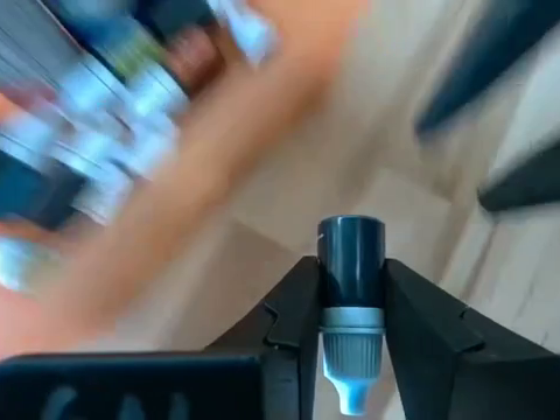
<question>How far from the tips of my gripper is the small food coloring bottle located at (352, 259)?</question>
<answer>1.8 cm.</answer>
